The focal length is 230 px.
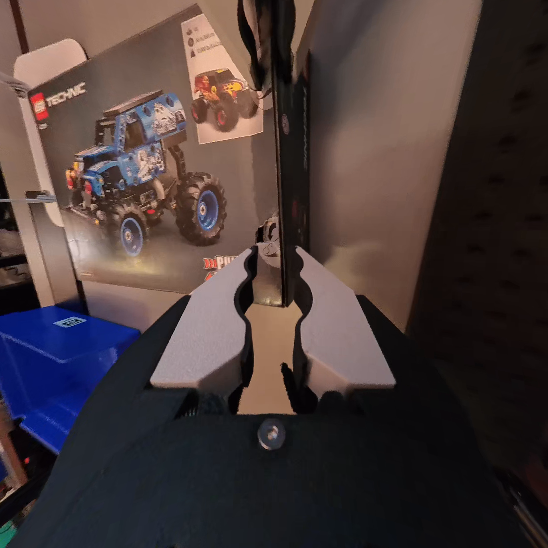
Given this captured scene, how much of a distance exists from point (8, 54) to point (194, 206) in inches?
17.00

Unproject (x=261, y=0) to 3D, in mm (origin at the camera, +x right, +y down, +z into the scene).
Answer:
(-7, -150, 126)

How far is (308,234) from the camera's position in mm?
210

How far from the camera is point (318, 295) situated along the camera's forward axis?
0.094 m

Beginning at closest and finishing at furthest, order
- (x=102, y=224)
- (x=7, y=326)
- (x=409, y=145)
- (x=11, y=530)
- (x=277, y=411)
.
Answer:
(x=409, y=145) → (x=102, y=224) → (x=277, y=411) → (x=7, y=326) → (x=11, y=530)

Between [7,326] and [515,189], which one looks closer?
[515,189]

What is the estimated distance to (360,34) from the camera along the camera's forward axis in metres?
0.166

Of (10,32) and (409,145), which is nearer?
(409,145)

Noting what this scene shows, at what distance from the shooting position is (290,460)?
1.78 inches

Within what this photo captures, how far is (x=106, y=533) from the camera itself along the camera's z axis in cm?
3.7

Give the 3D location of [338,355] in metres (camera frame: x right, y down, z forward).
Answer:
(0.020, 0.025, 0.070)

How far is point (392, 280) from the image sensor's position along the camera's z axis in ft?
0.658

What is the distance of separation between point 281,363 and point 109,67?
312mm

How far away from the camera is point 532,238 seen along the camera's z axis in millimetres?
143

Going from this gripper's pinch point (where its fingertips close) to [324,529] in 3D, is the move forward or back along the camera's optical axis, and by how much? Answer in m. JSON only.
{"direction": "back", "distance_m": 0.114}

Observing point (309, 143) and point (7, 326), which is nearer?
point (309, 143)

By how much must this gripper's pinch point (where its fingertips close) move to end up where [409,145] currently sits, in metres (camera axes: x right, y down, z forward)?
(0.101, -0.081, 0.020)

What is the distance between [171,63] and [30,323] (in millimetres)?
464

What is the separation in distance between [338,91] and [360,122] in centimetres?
2.9

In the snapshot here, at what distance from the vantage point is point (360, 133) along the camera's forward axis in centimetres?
18.2

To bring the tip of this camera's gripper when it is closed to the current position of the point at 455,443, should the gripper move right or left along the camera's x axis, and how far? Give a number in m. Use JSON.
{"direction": "right", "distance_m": 0.040}

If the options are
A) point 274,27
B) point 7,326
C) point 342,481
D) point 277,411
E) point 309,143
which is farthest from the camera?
point 7,326

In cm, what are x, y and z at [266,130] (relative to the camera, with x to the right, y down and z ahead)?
(-0.5, -9.0, 14.5)

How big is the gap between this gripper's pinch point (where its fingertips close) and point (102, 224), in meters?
0.189

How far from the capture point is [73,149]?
0.707 ft

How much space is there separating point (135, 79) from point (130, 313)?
31.6 centimetres

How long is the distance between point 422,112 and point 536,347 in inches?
7.06
